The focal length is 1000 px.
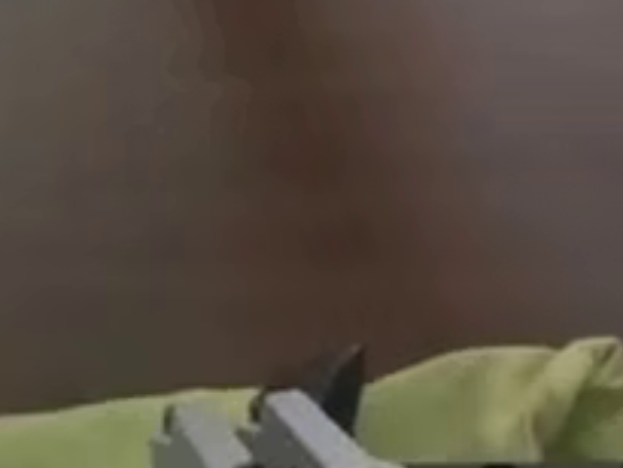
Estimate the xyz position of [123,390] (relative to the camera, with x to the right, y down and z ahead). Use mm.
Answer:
(-48, 40, 283)

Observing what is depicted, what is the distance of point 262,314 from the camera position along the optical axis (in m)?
0.285

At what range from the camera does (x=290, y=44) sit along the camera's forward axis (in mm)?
380

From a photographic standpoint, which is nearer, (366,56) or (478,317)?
(478,317)

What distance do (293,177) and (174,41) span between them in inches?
4.47

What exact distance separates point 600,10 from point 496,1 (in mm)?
41

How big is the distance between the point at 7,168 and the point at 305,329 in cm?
15.3

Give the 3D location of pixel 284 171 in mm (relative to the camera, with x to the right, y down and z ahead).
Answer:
(-7, -20, 327)

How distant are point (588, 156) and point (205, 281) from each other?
0.384ft

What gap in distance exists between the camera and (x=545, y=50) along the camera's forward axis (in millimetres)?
330

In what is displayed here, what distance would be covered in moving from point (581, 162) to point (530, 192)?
0.019 m

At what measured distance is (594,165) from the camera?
0.931 feet

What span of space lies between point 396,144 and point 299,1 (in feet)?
0.354

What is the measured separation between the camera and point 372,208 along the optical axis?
302mm

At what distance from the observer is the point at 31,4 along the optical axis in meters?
0.465

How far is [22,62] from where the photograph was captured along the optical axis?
1.409ft

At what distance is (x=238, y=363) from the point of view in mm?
276

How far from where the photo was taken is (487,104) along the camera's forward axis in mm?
319

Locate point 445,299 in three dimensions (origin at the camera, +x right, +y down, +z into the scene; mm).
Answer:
(36, 17, 267)
